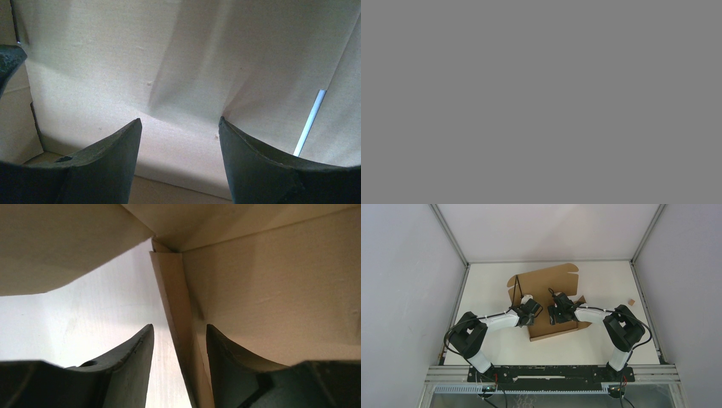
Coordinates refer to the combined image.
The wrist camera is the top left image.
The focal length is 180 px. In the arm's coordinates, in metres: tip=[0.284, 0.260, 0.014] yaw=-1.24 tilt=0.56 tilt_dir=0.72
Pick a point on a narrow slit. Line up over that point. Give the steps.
Narrow slit: pixel (310, 123)
Spot straight below the gripper: (181, 120)
Offset right in the image ≈ 0.095 m
Offset up in the image ≈ 0.009 m
Image right, in the arm's axes = (cos(yaw), sin(yaw)) = (cos(-1.24), sin(-1.24)) = (0.325, -0.946)
Image up, in the arm's axes = (-sin(yaw), cos(yaw)) = (0.946, 0.325)
Move = offset right × image right + offset up × image up = 0.095 × (0.325, -0.946) + 0.009 × (0.946, 0.325) = (0.039, -0.087) m
New position = tip + move = (0.284, 0.260) + (0.039, -0.087) = (0.323, 0.173) m
Length of the move = √(0.039² + (-0.087)²) = 0.095 m
Already lined up (within 0.02 m)? 0.095 ≥ 0.02, so no
